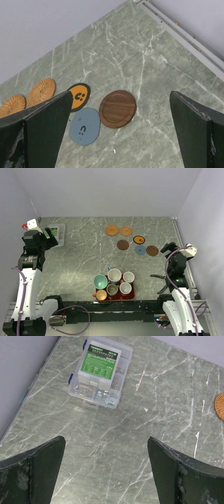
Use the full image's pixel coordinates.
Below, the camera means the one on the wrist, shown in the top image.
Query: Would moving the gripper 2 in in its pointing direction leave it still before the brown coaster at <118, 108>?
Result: Yes.
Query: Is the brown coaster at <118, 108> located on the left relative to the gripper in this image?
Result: Yes.
